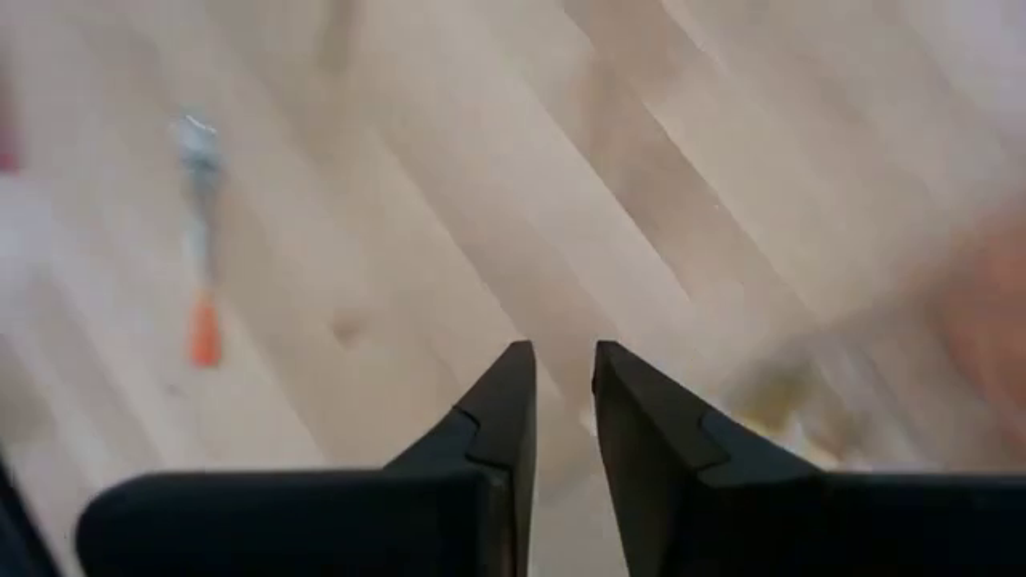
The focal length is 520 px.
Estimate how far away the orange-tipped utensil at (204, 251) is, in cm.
34.7
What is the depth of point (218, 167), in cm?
34.2
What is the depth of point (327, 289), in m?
0.326
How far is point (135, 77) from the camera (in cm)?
35.7
